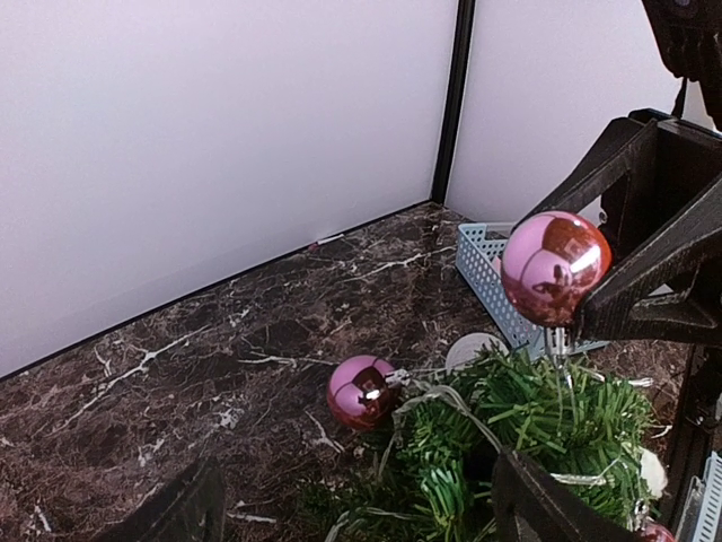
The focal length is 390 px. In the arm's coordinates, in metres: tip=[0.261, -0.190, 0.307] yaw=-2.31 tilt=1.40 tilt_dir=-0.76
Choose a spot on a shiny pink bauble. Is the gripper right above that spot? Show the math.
Shiny pink bauble: at (557, 256)
Where the gripper would land: below the picture
Offset right in the picture ≈ 0.054 m
Offset up in the picture ≈ 0.039 m
Picture right, in the arm's axes = (cos(yaw), sin(yaw)) = (cos(-2.31), sin(-2.31)) = (-0.674, -0.739)
Picture up, in the arm's axes = (-sin(yaw), cos(yaw)) = (0.739, -0.674)
Move = offset right × picture right + offset up × picture up = 0.054 × (-0.674, -0.739) + 0.039 × (0.739, -0.674) = (-0.008, -0.066) m
New position = tip + move = (0.261, -0.190) + (-0.008, -0.066) = (0.253, -0.256) m
Length of the move = √((-0.008)² + (-0.066)²) = 0.066 m
Lined up (within 0.02 m)? 0.066 ≥ 0.02, so no
